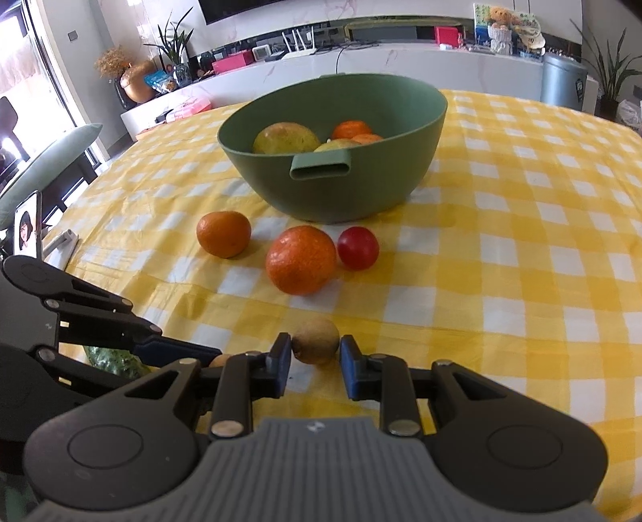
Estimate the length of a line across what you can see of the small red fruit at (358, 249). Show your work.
Real size ≈ 3.0 cm
Edges: (348, 228), (368, 268)
Size in the image = sqrt((368 - 348)^2 + (268 - 228)^2) = 45 px
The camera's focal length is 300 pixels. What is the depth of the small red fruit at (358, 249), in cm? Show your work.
Distance from the camera = focal length * real size / size in the image = 300 * 3.0 / 45 = 20.0 cm
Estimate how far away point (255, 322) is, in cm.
19.6
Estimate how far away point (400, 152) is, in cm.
17.2
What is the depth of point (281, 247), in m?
0.183
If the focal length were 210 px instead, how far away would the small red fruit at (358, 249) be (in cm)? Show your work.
Distance from the camera = focal length * real size / size in the image = 210 * 3.0 / 45 = 14.0 cm
